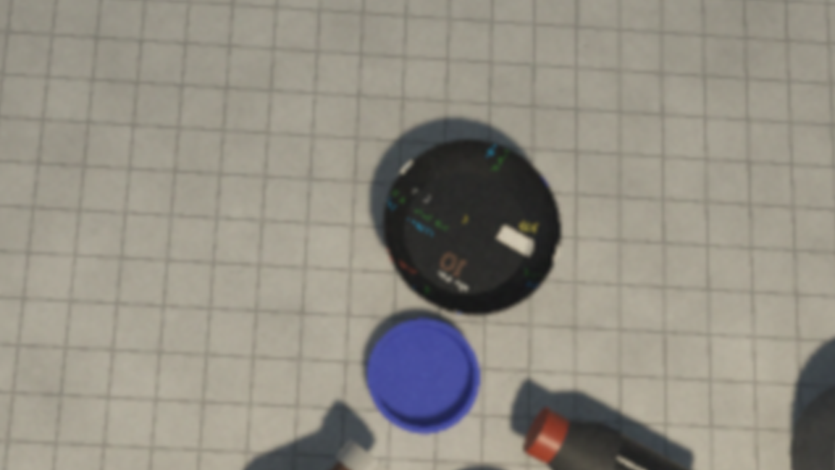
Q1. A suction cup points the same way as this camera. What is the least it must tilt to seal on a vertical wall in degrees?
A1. 78

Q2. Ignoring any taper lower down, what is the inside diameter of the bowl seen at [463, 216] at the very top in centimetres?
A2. 10.6

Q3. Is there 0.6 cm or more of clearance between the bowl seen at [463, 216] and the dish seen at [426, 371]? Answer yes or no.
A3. yes

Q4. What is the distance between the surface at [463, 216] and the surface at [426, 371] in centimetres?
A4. 9.9

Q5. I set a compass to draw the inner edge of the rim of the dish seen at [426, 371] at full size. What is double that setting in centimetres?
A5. 6.1

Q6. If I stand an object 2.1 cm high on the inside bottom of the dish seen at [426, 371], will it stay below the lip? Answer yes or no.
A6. no

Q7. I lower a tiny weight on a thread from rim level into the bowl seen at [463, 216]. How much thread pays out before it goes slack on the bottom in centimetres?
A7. 2.1

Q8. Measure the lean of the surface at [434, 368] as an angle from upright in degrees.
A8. 90

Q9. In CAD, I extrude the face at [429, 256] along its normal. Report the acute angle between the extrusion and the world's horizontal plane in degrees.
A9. 89

